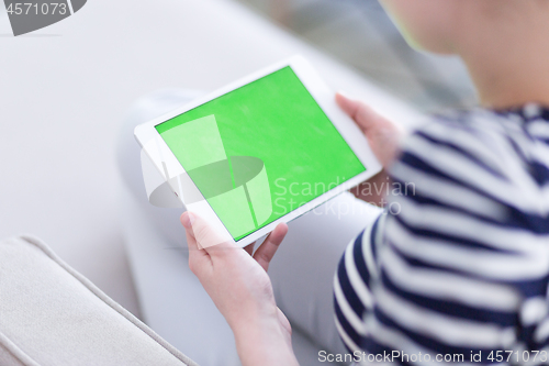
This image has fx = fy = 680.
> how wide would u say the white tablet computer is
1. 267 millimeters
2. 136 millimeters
2
